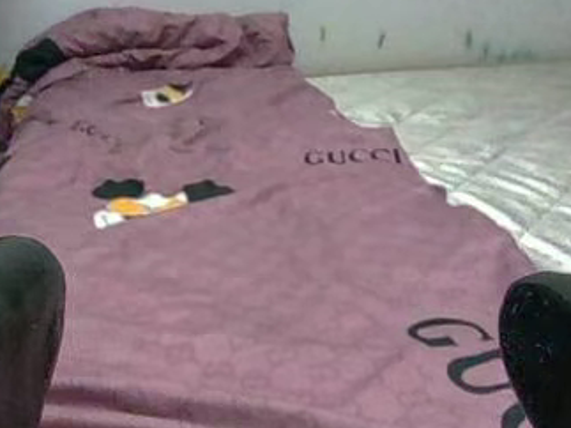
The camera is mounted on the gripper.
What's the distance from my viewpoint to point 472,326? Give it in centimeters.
41.1 cm
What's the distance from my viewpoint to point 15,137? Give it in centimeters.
95.6 cm
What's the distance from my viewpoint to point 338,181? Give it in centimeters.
70.2 cm
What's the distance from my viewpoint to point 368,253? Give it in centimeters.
52.6 cm
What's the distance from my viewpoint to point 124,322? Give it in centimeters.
43.0 cm
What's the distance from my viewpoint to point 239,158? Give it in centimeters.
77.8 cm
